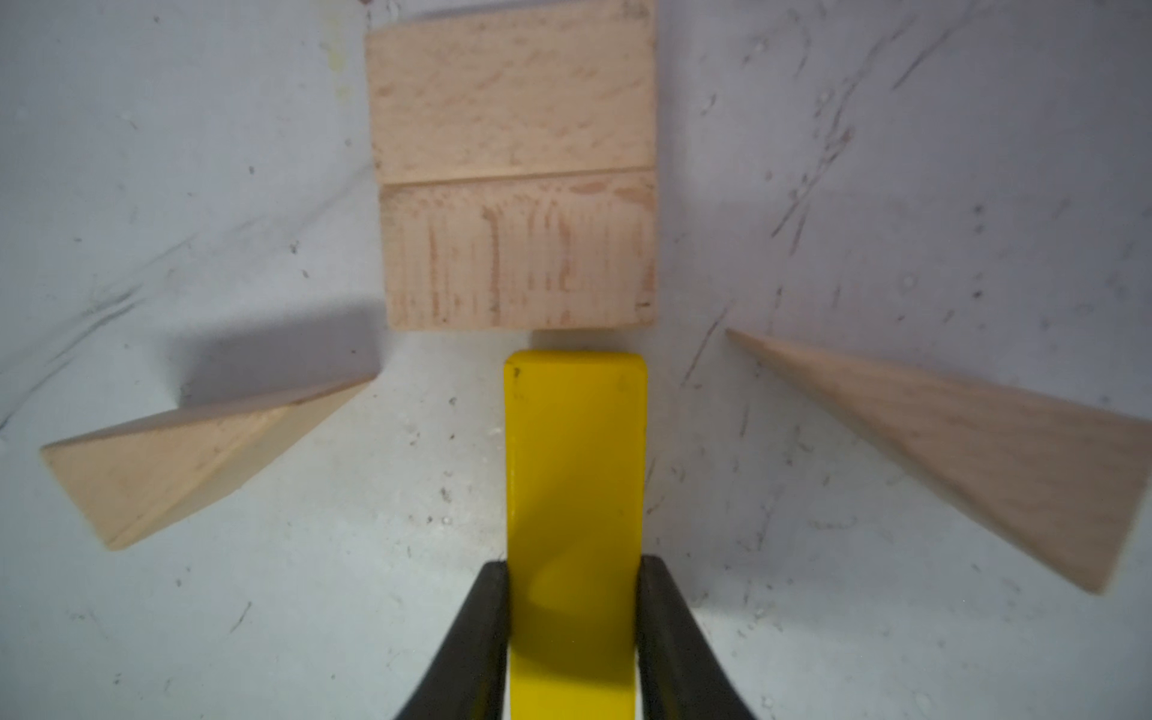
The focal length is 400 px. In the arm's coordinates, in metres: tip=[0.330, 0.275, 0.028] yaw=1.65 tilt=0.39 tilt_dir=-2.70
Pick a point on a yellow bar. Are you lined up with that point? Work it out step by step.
Yellow bar: pixel (573, 396)
Where the gripper would land: (571, 584)
Gap right in the picture ≈ 0.001 m
Gap up in the picture ≈ 0.043 m
Picture right, in the arm's axes = (cos(yaw), sin(yaw)) = (cos(1.65), sin(1.65)) = (-0.079, 0.997)
Picture up, in the arm's axes = (-sin(yaw), cos(yaw)) = (-0.997, -0.079)
Move = gap right · picture right + gap up · picture up = 0.001 · (-0.079, 0.997) + 0.043 · (-0.997, -0.079) = (-0.043, -0.002) m
Target = tip + move = (0.330, 0.275) + (-0.043, -0.002) = (0.287, 0.273) m
Distance to move = √((-0.043)² + (-0.002)²) = 0.043 m
Lined up (within 0.02 m)? 0.043 ≥ 0.02, so no
